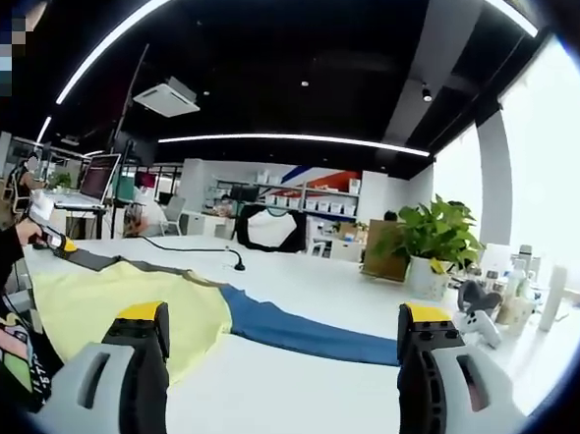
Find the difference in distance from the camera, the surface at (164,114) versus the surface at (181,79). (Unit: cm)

approx. 58 cm

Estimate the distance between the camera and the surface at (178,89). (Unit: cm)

approx. 238 cm

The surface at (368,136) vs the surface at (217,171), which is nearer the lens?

the surface at (368,136)

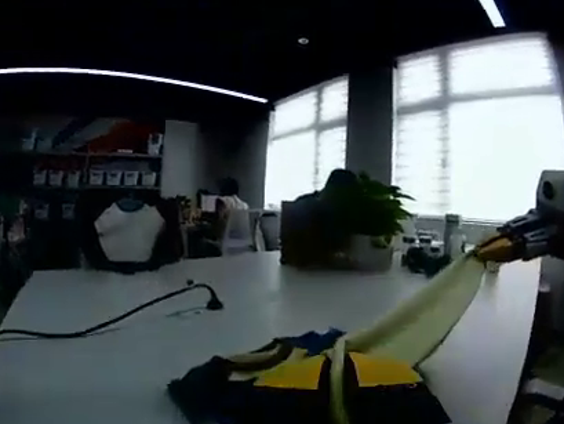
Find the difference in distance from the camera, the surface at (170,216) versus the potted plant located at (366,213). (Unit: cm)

approx. 18 cm

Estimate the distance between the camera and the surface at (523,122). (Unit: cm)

approx. 172 cm

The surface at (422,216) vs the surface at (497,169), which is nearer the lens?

the surface at (497,169)

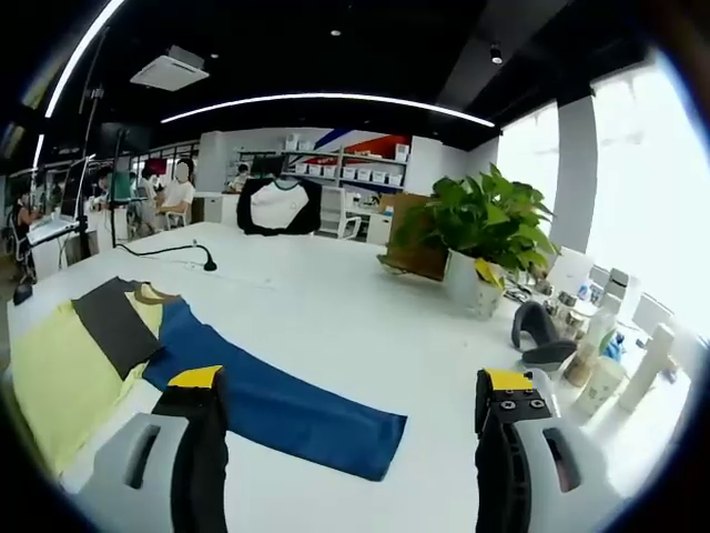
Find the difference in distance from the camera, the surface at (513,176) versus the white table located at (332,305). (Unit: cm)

approx. 229 cm

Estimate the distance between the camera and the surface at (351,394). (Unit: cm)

approx. 25 cm

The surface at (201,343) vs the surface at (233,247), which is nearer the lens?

the surface at (201,343)

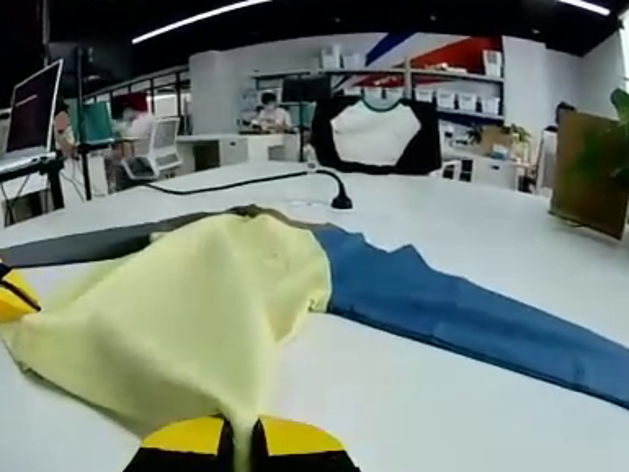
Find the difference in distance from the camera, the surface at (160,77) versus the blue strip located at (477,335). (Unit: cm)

approx. 576 cm

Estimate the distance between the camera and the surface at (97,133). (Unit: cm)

approx. 166 cm

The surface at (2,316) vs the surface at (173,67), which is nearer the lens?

the surface at (2,316)

